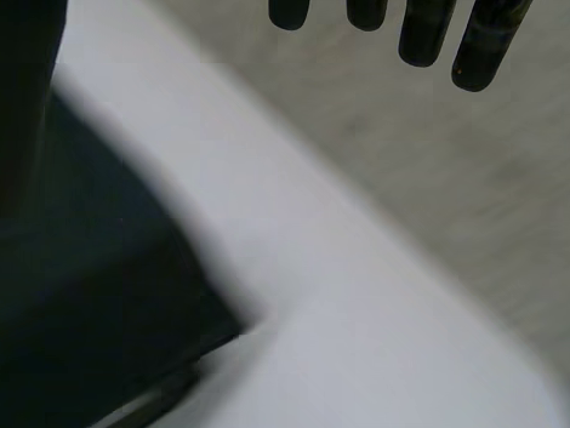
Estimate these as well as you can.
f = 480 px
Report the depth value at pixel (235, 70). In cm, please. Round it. 69 centimeters
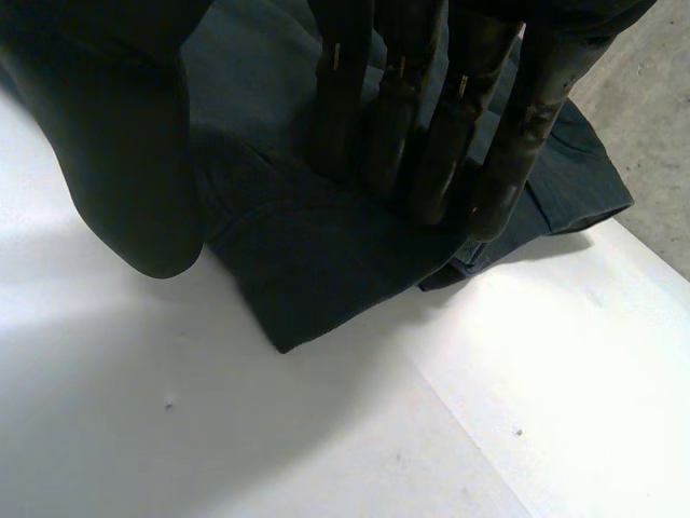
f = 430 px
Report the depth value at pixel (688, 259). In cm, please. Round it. 51 centimeters
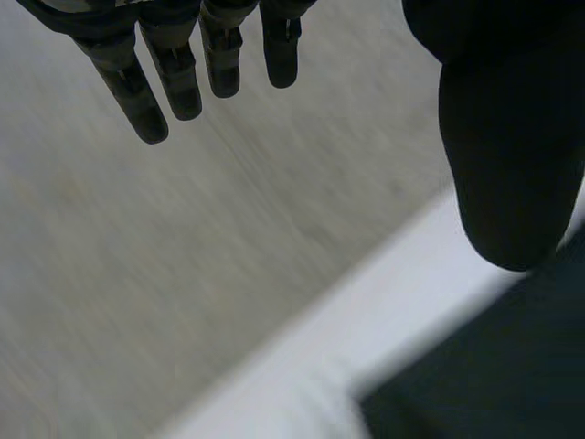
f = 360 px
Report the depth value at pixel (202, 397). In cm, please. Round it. 58 centimeters
